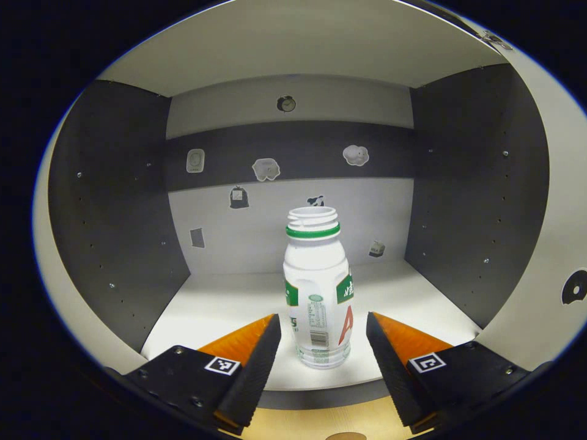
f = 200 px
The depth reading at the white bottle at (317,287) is 12.5 cm.
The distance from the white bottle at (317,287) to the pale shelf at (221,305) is 24.8 cm.
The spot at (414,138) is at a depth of 30.1 cm.
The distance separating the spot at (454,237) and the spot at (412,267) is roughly 15.9 cm.
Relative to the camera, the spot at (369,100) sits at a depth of 27.9 cm.
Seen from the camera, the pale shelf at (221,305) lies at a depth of 29.1 cm.
